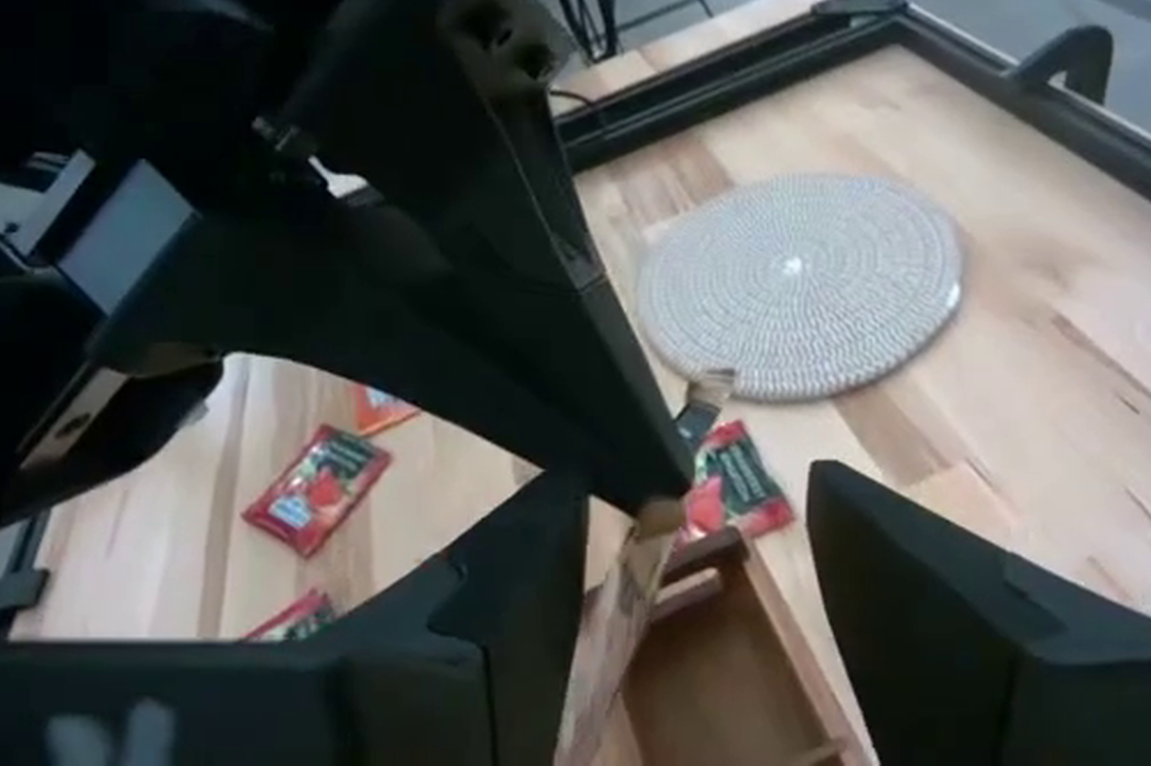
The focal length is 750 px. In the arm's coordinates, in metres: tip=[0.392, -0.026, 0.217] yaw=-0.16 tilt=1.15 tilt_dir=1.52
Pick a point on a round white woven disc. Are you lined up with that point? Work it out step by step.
Round white woven disc: at (802, 284)
Where the gripper would land if lowered straight down: below the image
Offset right in the image ~ 0.042 m
Offset up in the image ~ 0.285 m
Image right, in the arm's axes = (cos(yaw), sin(yaw)) = (cos(-0.16), sin(-0.16)) = (0.987, -0.159)
Image up, in the arm's axes = (-sin(yaw), cos(yaw)) = (0.159, 0.987)
Move = offset right * image right + offset up * image up = 0.042 * (0.987, -0.159) + 0.285 * (0.159, 0.987) = (0.087, 0.275) m
Goal = tip + move = (0.392, -0.026) + (0.087, 0.275) = (0.479, 0.249) m
Distance to move = sqrt(0.087**2 + 0.275**2) = 0.288 m
Lined up (within 0.02 m)? 0.288 >= 0.02, so no
